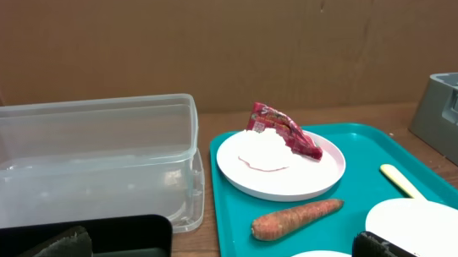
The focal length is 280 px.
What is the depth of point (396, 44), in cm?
56.8
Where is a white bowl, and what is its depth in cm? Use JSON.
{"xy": [435, 232], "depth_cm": 27.0}
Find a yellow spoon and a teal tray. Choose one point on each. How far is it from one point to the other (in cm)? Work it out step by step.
Yellow spoon: at (388, 169), depth ≈ 38.4 cm
Teal tray: at (251, 255), depth ≈ 28.3 cm
Gap in the image plane ≈ 21.9 cm
Depth gap = 38.4 - 28.3 = 10.1 cm
Straight-line distance = √(gap in the image plane² + depth gap²) = √(21.9² + 10.1²) = 24.1 cm
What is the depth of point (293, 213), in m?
0.301
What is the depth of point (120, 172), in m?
0.267
